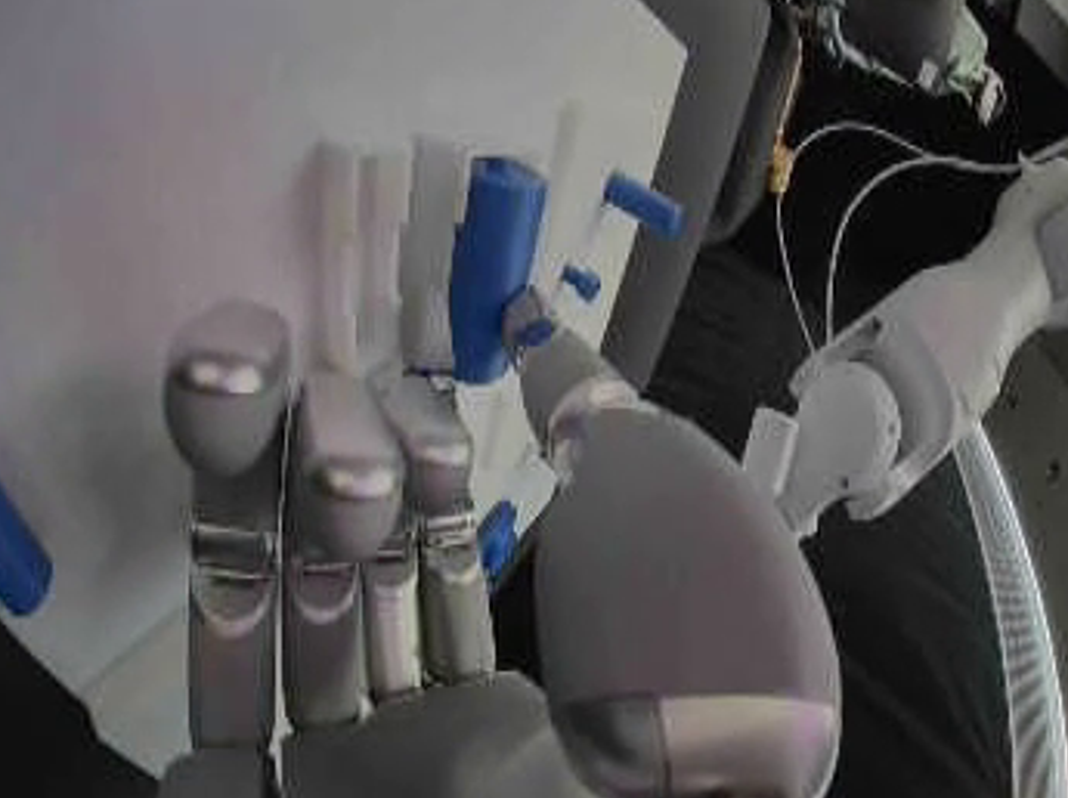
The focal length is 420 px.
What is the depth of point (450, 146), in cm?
11.7
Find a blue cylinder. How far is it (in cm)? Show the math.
Pixel: (487, 270)
Edge pixels: (453, 263), (526, 279)
Size in pixels = sqrt((526 - 453)**2 + (279 - 263)**2) = 75 px
True size ~ 2.2 cm
Distance = focal length * true size / size in pixels = 420 * 2.2 / 75 = 12.3 cm
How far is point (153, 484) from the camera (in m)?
0.085
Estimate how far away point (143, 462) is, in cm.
8.1
